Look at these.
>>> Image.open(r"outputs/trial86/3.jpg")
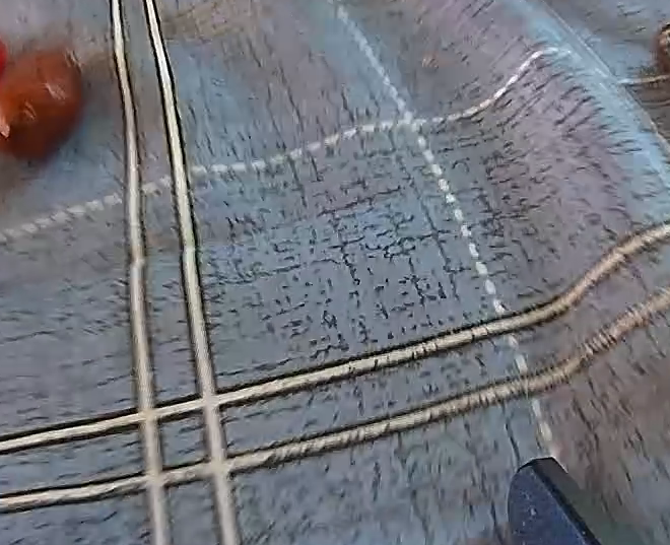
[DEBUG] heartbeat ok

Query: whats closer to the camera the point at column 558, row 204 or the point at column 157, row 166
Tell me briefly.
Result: The point at column 558, row 204 is nearer.
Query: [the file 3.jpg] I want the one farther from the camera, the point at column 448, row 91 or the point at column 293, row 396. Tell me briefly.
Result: The point at column 448, row 91 lies farther out.
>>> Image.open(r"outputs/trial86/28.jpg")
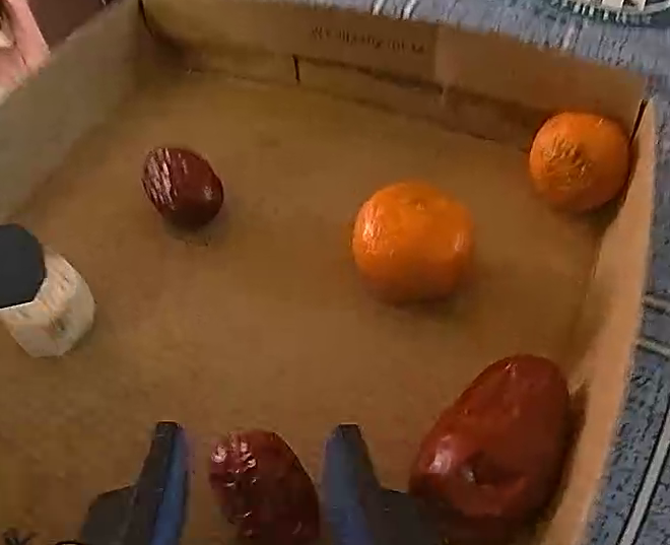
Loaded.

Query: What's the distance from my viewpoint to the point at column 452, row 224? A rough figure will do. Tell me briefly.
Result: 16 cm from the camera.
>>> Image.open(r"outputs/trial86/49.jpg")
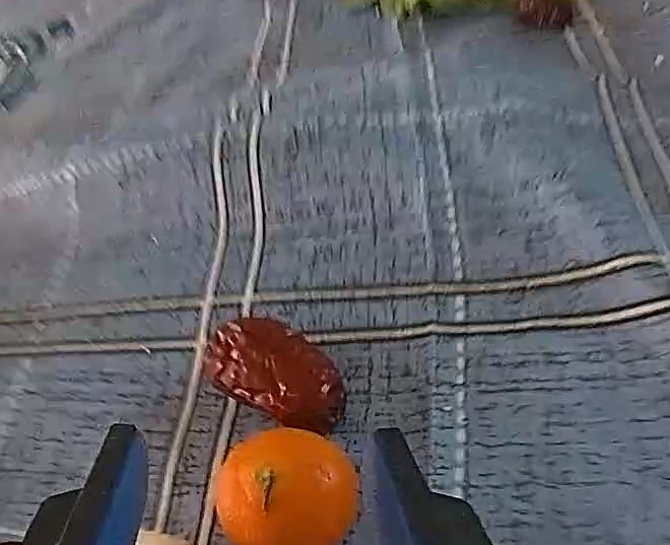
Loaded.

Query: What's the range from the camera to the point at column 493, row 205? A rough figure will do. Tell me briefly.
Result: 21 cm or so.
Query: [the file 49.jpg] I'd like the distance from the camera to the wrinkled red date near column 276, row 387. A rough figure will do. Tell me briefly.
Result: Approximately 16 cm.
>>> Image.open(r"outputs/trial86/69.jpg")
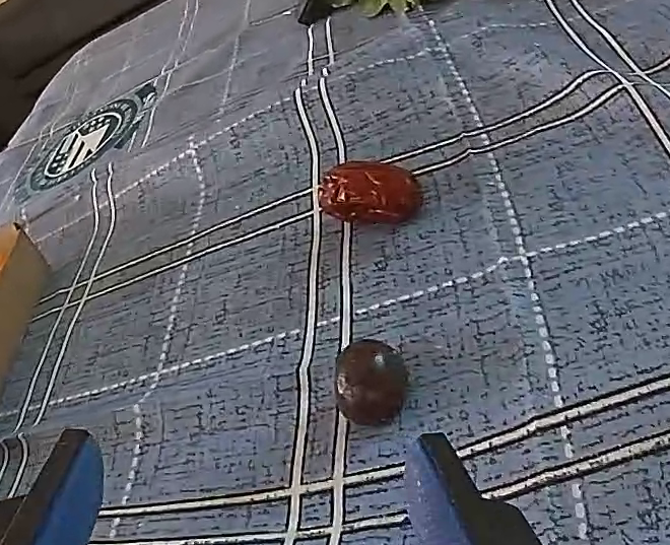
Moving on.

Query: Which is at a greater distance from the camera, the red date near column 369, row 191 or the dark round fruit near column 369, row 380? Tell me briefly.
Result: The red date, by depth.
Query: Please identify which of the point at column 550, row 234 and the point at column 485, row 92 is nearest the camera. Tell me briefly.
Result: The point at column 550, row 234, I think.
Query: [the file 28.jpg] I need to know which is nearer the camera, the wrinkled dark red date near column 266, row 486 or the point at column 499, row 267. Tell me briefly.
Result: It looks like the wrinkled dark red date near column 266, row 486 is nearer.
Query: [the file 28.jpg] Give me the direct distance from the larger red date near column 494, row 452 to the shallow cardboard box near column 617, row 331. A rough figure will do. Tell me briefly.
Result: 4 cm or so.
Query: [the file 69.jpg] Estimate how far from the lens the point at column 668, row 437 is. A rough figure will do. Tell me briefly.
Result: Its depth is about 15 cm.
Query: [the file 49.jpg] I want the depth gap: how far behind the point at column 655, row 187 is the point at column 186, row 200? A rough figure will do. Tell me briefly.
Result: Around 4 cm deeper.
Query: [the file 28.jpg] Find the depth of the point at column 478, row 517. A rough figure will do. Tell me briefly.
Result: I'd estimate 11 cm.
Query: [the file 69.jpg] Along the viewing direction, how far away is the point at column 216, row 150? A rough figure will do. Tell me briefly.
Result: Maybe 35 cm.
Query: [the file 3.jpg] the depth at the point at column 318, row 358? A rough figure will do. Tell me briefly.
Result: It's 14 cm away.
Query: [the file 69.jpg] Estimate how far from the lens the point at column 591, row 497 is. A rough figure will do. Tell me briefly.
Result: That's 15 cm.
